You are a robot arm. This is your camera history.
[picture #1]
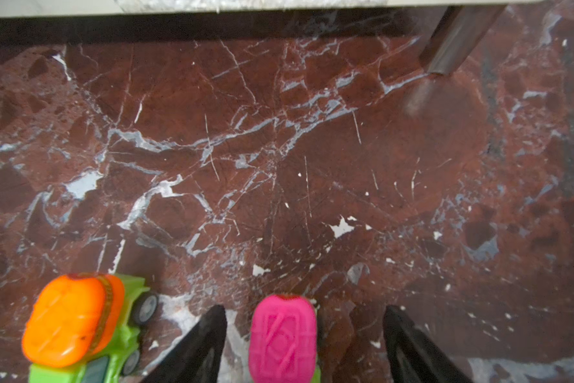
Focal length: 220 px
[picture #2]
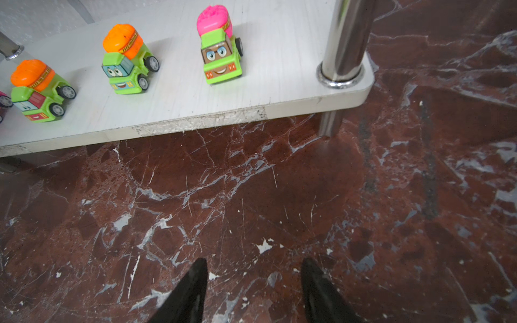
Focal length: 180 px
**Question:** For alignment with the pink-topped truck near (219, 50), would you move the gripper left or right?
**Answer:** left

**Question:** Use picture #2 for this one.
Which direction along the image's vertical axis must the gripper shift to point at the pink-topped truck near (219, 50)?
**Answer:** up

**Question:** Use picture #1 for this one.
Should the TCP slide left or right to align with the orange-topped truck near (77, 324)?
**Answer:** left

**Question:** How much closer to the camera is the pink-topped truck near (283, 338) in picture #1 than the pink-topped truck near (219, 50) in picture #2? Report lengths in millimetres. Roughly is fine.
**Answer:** 50

